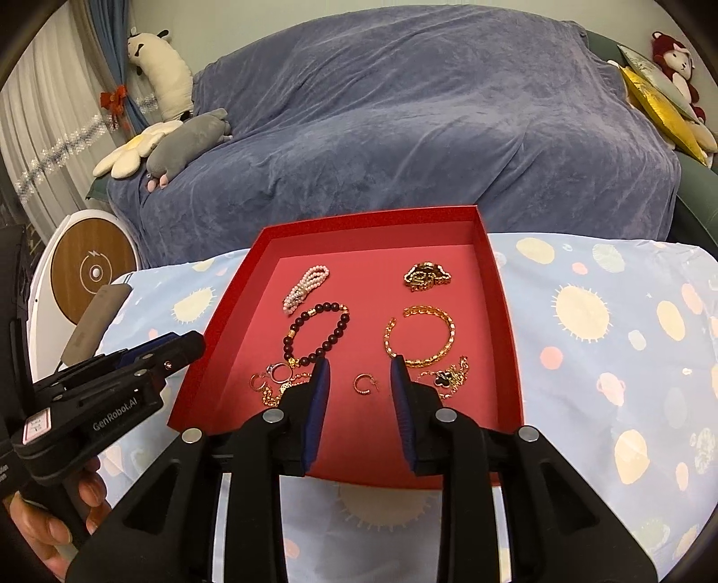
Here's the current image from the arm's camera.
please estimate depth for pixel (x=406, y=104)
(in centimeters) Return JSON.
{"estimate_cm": 74.7}

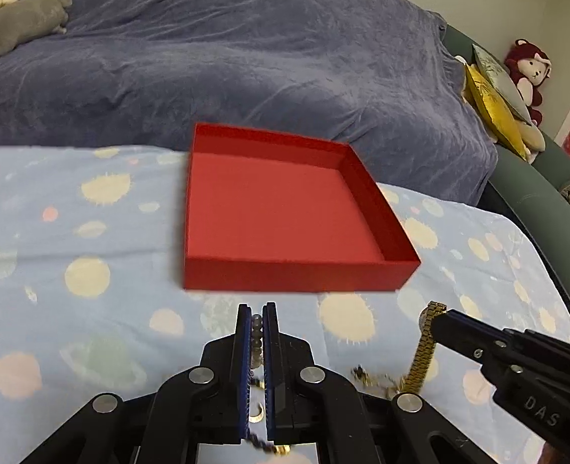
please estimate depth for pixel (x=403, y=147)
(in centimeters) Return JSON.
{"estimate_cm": 94.9}

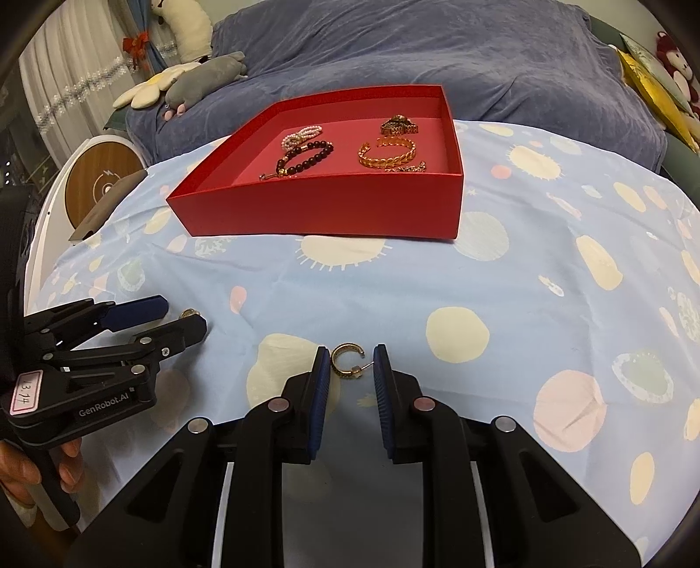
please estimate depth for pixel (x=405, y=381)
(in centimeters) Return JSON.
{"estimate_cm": 9.3}

